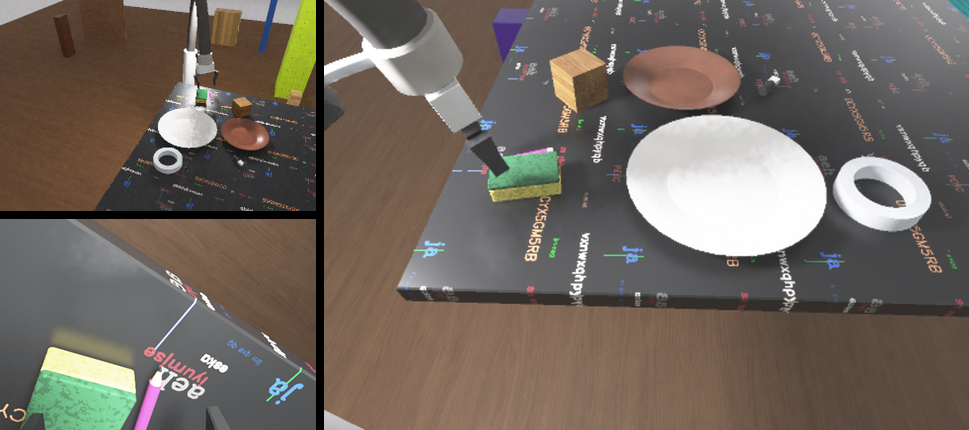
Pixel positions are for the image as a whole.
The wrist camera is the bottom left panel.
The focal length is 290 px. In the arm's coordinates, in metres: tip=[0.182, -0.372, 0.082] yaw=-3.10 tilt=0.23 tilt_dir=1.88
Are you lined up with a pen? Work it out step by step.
Pen: pixel (144, 416)
Spot straight below the gripper: (124, 399)
Gap right in the image ~ 0.011 m
Gap up in the image ~ -0.037 m
Image right, in the arm's axes = (cos(yaw), sin(yaw)) = (cos(-3.10), sin(-3.10)) = (-0.999, -0.042)
Image up, in the arm's axes = (-sin(yaw), cos(yaw)) = (0.042, -0.999)
Move = gap right * image right + gap up * image up = 0.011 * (-0.999, -0.042) + (-0.037) * (0.042, -0.999) = (-0.013, 0.037) m
New position = tip + move = (0.182, -0.372) + (-0.013, 0.037) = (0.169, -0.335) m
Distance to move = sqrt((-0.013)**2 + 0.037**2) = 0.039 m
Lined up (within 0.02 m)? 0.039 >= 0.02, so no
